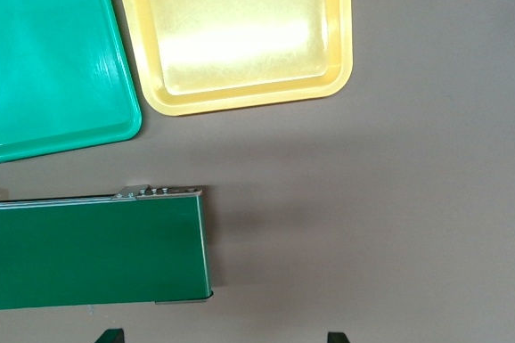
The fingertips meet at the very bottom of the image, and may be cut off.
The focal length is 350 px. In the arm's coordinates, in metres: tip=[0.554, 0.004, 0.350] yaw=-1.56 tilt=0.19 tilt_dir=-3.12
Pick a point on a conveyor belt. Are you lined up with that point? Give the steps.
Conveyor belt: at (81, 252)
Going straight down, the gripper lands at: (241, 181)
Offset right in the picture ~ -0.214 m
Offset up in the picture ~ -0.078 m
Picture right, in the arm's axes = (cos(yaw), sin(yaw)) = (cos(-1.56), sin(-1.56)) = (0.011, -1.000)
Picture up, in the arm's axes = (-sin(yaw), cos(yaw)) = (1.000, 0.011)
Move = offset right * picture right + offset up * picture up = -0.214 * (0.011, -1.000) + (-0.078) * (1.000, 0.011) = (-0.080, 0.213) m
Target = tip + move = (0.554, 0.004) + (-0.080, 0.213) = (0.474, 0.217) m
Distance to move = sqrt((-0.080)**2 + 0.213**2) = 0.228 m
Lined up (within 0.02 m)? 0.228 >= 0.02, so no
